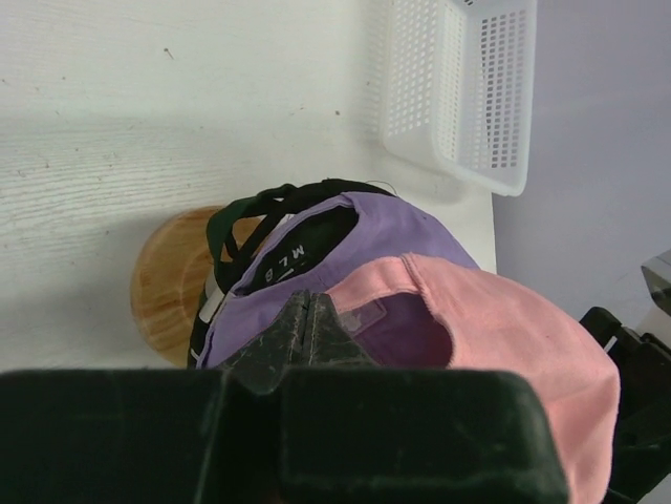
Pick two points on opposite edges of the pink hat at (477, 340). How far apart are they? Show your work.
Physical size ≈ 13.2 cm
Opposite edges: (371, 262), (612, 440)
Size in the image = √((612 - 371)² + (440 - 262)²) = 300 px
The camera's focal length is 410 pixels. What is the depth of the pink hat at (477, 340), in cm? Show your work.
Depth = focal length × physical size / size in the image = 410 × 13.2 / 300 = 18.0 cm
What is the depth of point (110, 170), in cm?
32.9
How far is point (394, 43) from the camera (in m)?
0.539
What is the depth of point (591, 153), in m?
0.699
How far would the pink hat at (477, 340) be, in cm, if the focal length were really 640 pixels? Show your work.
Depth = focal length × physical size / size in the image = 640 × 13.2 / 300 = 28.2 cm
